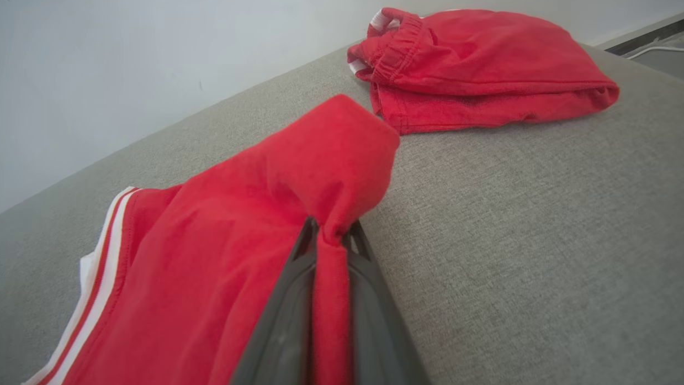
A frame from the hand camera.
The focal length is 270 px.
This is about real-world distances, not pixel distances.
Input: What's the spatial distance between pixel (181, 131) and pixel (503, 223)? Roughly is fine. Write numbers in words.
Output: three hundred forty millimetres
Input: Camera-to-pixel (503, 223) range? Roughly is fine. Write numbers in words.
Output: one hundred thirty-eight millimetres
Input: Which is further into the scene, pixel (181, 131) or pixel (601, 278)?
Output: pixel (181, 131)
